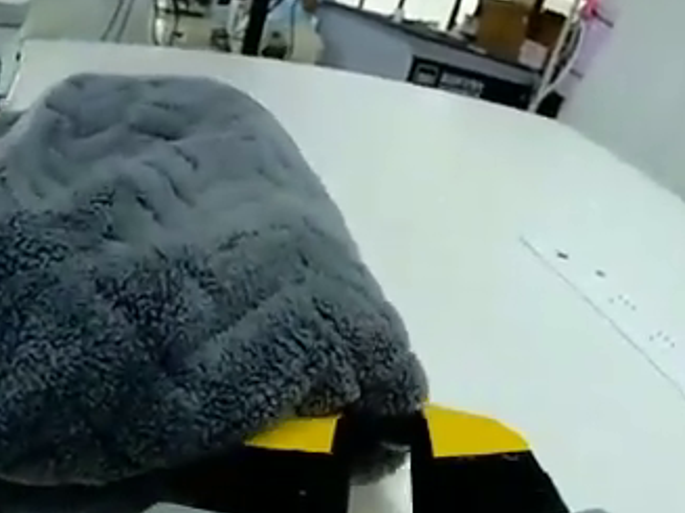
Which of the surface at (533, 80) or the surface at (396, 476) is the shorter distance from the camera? the surface at (396, 476)
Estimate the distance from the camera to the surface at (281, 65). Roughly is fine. about 58 cm
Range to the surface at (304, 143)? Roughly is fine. about 35 cm
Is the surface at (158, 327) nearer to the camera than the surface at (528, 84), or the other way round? the surface at (158, 327)
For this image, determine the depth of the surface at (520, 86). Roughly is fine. about 226 cm
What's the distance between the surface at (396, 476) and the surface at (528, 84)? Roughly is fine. about 260 cm
